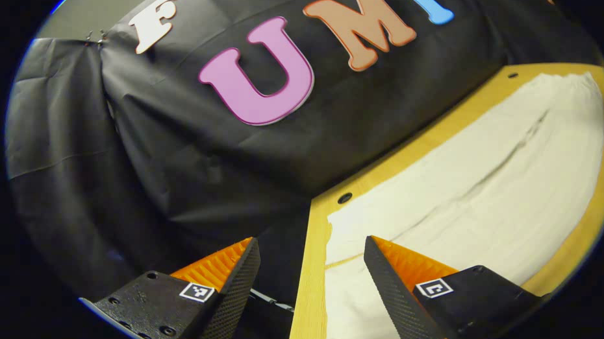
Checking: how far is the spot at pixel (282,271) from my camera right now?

80.0 centimetres

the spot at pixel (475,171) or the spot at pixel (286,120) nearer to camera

the spot at pixel (475,171)

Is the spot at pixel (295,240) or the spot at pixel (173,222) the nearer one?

the spot at pixel (173,222)

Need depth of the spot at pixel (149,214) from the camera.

56.0 centimetres

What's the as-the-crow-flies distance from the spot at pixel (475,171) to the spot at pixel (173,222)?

90.7 centimetres

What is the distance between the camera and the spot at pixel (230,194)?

69.4 centimetres

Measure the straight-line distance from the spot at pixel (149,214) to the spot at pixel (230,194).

31.6 centimetres

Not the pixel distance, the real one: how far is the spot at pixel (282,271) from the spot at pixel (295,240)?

20.3 centimetres

